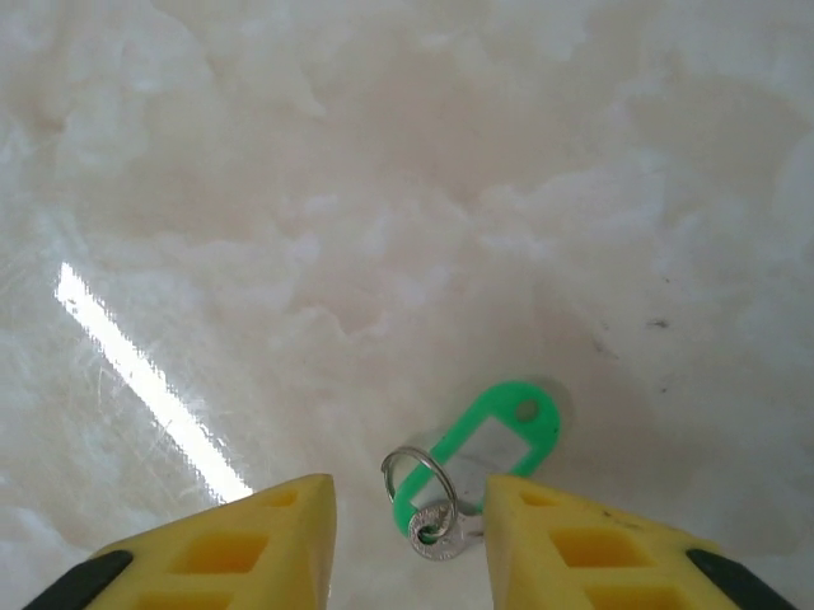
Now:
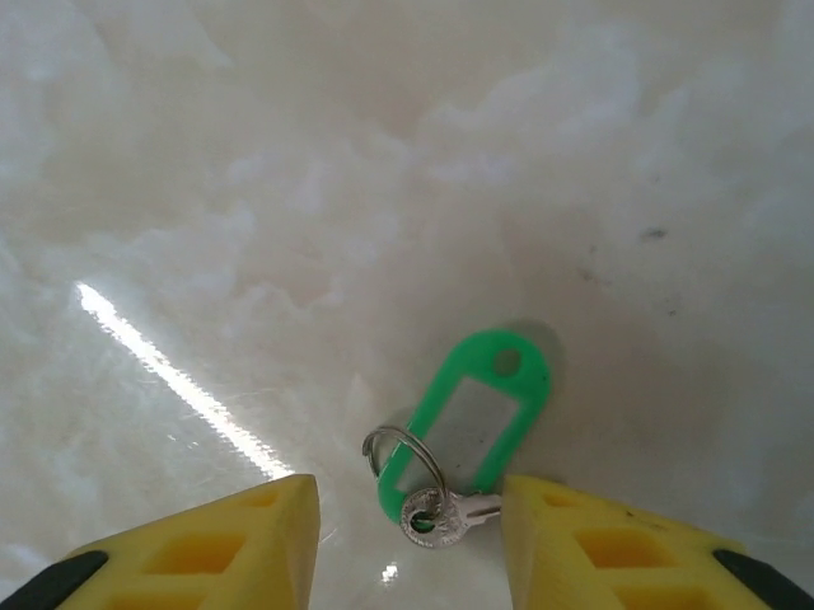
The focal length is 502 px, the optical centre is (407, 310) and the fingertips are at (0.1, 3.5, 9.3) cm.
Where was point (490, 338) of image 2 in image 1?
[517, 388]
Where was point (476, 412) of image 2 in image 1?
[493, 448]
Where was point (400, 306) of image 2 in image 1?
[438, 347]
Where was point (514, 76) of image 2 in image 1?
[566, 174]
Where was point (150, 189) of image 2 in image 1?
[228, 205]
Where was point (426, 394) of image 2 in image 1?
[453, 427]
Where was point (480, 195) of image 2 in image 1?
[521, 266]
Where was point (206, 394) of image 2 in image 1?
[244, 396]
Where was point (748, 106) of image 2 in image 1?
[748, 237]
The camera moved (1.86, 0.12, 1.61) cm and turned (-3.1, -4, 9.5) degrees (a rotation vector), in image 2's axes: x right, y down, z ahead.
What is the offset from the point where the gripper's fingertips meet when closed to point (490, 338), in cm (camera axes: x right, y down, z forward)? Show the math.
Match in image 1: (517, 388)
Lens distortion: small
With the camera's turn undone = (517, 388) rotated by (3.1, 4, -9.5) degrees = (563, 339)
Parallax in x = 563 - 490 = 73 px
Pixels from centre = 563 - 407 = 156 px
Depth = (focal length · move right - pixels from centre · move ahead) / parallax = (502 · 1.86 - 156 · 1.61) / 73 = (933.72 - 251.16) / 73 = 682.56 / 73 = 9.4 cm
Right of the camera = (x - centre x) · depth / focal length = (490 - 407) · 9.4 / 502 = 1.6 cm
Down from the camera = (y - centre y) · depth / focal length = (338 - 310) · 9.4 / 502 = 0.5 cm
From the fingertips = (right, down, depth) - fingertips = (1.6, 0.5, 9.4) - (0.1, 3.5, 9.3) = (1.5, -3.0, 0.1) cm
Is that point where the fingertips would close? no
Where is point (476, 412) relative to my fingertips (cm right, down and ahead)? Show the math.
Match in image 1: (493, 448)
Lens distortion: small
With the camera's turn undone = (493, 448) rotated by (3.1, 4, -9.5) degrees = (548, 402)
Parallax in x = 548 - 476 = 72 px
Pixels from centre = 548 - 407 = 141 px
Depth = (focal length · move right - pixels from centre · move ahead) / parallax = (502 · 1.86 - 141 · 1.61) / 72 = (933.72 - 227.01) / 72 = 706.71 / 72 = 9.8 cm
Right of the camera = (x - centre x) · depth / focal length = (476 - 407) · 9.8 / 502 = 1.3 cm
Down from the camera = (y - centre y) · depth / focal length = (412 - 310) · 9.8 / 502 = 2.0 cm
From the fingertips = (right, down, depth) - fingertips = (1.3, 2.0, 9.8) - (0.1, 3.5, 9.3) = (1.2, -1.5, 0.5) cm
Is that point where the fingertips would close? maybe
